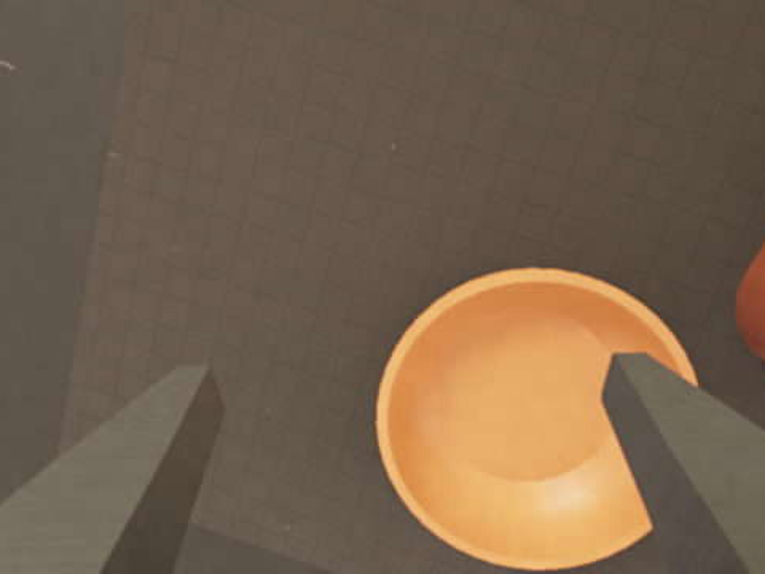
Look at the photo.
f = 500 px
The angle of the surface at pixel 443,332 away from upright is 48 degrees.
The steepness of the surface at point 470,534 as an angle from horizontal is 84 degrees.
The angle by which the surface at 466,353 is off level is 0 degrees.
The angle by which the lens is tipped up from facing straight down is 13 degrees.
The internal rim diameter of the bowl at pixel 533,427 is 10.8 cm.
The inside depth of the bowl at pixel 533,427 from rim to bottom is 2.8 cm.
